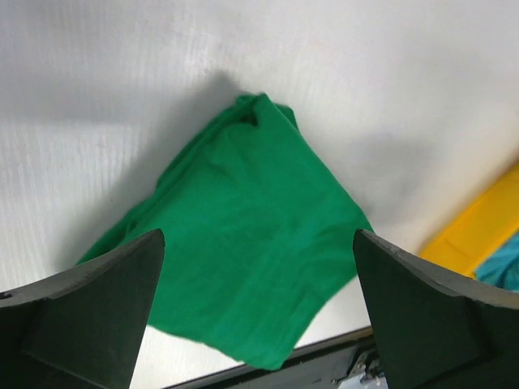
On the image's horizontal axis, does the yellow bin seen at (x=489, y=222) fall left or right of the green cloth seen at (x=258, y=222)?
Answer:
right
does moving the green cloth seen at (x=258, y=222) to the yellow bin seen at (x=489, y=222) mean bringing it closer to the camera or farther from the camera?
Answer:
farther
